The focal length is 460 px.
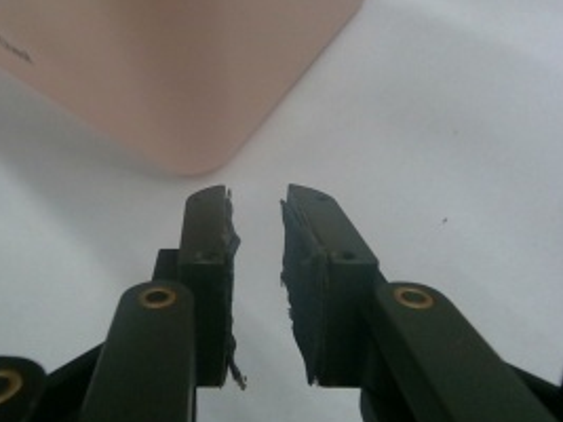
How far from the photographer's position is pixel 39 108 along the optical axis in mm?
198

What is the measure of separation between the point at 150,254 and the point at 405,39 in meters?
0.153

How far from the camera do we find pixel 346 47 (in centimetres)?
21.7

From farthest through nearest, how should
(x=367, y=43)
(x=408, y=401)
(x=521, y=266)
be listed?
(x=367, y=43) → (x=521, y=266) → (x=408, y=401)

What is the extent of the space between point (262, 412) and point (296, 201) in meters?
0.081

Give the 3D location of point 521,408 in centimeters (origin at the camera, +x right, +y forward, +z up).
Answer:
(2.6, 5.4, -2.1)

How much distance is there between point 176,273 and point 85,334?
0.094 m

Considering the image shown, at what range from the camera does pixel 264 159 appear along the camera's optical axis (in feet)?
0.616

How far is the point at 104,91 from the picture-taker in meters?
0.151

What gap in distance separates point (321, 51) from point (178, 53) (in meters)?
0.102

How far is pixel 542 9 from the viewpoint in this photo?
0.231m

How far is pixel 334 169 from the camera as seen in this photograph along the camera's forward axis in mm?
187

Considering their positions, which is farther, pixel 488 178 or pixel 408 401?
pixel 488 178

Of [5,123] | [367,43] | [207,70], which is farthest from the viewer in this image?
[367,43]

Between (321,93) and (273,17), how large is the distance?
5.9cm

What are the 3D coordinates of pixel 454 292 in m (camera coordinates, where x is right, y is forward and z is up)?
(0.058, 0.165, -0.027)

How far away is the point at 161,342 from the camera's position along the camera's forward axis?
6.0 cm

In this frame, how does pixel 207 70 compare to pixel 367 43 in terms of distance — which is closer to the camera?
pixel 207 70

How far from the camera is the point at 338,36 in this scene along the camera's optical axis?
221mm

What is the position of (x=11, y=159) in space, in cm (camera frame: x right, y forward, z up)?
(-11.7, 18.5, 2.2)

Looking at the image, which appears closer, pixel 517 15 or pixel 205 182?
pixel 205 182

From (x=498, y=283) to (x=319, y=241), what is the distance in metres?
0.109

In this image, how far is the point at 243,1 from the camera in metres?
0.128
